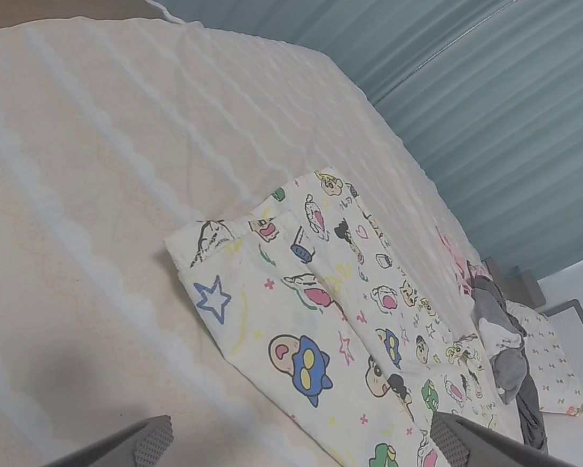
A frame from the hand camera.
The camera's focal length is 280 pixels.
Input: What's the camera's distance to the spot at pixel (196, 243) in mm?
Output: Around 165 mm
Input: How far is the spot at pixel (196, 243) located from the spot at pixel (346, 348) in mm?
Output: Around 144 mm
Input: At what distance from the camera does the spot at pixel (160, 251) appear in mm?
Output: Around 170 mm
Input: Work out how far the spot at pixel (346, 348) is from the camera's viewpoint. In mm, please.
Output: Around 212 mm
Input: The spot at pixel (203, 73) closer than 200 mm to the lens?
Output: No
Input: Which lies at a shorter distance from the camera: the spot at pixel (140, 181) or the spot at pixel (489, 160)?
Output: The spot at pixel (140, 181)
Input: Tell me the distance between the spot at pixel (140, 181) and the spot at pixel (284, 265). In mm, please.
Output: Around 128 mm
